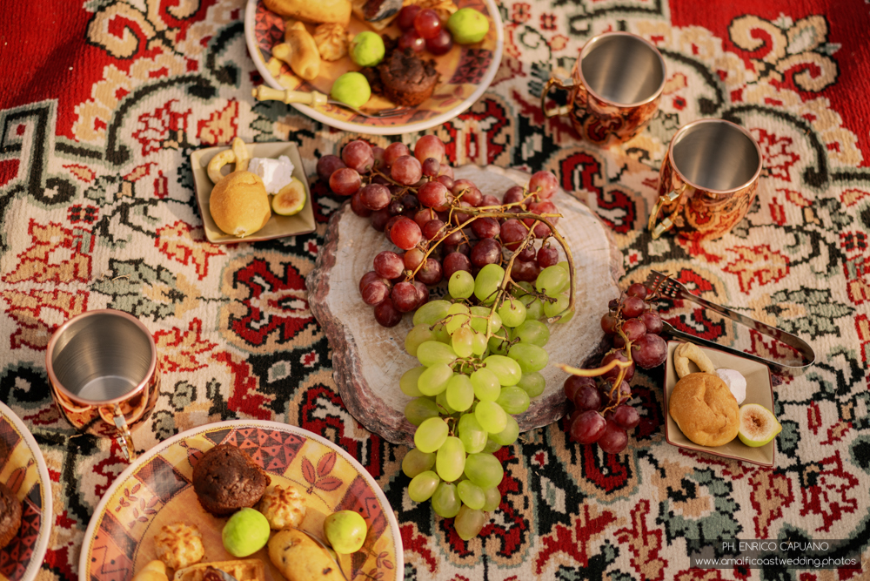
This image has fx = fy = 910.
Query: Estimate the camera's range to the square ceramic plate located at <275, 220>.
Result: I'd say 82.5cm.
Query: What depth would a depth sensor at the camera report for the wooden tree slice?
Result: About 76.9cm.
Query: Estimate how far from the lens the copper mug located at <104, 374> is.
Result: The depth is 72.5cm.
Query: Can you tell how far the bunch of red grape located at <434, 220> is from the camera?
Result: It's about 77.8cm away.
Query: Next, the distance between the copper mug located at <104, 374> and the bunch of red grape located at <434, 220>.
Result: Close to 29.7cm.
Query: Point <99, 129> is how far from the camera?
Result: The camera is 85.7cm from point <99, 129>.
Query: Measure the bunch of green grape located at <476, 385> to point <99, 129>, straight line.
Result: 44.2cm
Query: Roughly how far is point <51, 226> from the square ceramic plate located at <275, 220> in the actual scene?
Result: It comes to 19.6cm.
